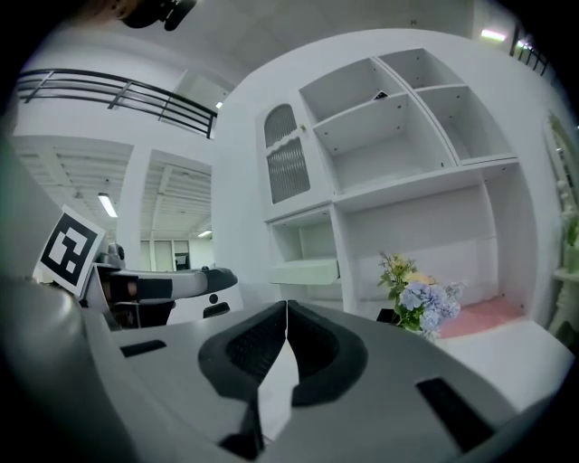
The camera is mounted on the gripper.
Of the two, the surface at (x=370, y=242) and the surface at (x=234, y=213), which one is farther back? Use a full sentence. Of the pair the surface at (x=370, y=242) and the surface at (x=234, y=213), the one farther out is the surface at (x=234, y=213).
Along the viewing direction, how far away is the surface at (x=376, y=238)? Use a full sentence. Measured from the camera, the surface at (x=376, y=238) is 53 cm away.
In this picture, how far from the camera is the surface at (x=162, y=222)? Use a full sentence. The surface at (x=162, y=222) appears at a camera distance of 304 cm.
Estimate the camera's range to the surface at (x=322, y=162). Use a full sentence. The distance between the lens and the surface at (x=322, y=162) is 43 cm.
